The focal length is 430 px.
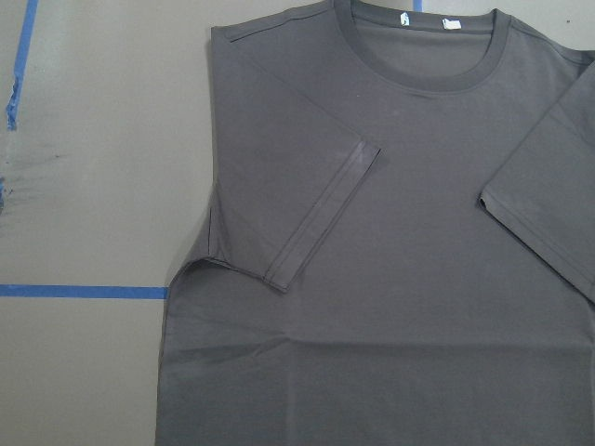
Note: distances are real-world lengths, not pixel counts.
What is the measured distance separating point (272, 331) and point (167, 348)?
3.49 inches

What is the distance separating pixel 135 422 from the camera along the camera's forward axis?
34.5 centimetres

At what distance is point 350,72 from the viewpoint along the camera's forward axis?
449 millimetres

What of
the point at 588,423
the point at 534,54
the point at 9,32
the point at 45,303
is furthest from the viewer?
the point at 534,54

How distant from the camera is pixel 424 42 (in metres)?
0.470

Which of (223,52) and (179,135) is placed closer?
(179,135)

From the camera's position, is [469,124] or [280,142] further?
[469,124]

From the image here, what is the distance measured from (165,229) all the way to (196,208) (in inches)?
1.30

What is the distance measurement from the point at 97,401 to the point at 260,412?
13.1 cm

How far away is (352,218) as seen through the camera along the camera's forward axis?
0.408m

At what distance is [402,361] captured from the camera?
380 mm

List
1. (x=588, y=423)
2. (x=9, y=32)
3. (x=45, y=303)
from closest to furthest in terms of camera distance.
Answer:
1. (x=45, y=303)
2. (x=588, y=423)
3. (x=9, y=32)

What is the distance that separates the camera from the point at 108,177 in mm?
392

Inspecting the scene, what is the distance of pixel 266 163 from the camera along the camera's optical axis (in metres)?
0.411

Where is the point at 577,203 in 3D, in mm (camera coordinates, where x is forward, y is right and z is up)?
(440, 285, 22)

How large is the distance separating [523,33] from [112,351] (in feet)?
1.759

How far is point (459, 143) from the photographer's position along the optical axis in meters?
0.442

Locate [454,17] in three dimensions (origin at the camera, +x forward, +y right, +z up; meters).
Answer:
(0.481, 0.174, 0.233)

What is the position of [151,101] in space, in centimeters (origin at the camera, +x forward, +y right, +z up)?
(41.5, -14.1, 11.9)

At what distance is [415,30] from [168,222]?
1.092 feet

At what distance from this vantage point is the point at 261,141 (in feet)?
1.365

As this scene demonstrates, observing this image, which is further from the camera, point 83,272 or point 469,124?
point 469,124

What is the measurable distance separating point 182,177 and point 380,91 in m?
0.220
